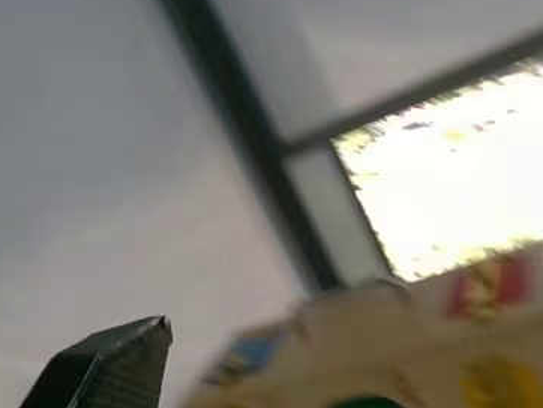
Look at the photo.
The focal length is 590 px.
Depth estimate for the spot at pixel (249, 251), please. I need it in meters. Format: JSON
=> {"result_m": 0.862}
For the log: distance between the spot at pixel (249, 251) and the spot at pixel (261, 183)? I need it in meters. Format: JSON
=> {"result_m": 0.101}
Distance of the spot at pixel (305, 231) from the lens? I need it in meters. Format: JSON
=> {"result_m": 0.831}
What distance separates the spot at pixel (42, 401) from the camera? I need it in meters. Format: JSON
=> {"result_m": 0.070}
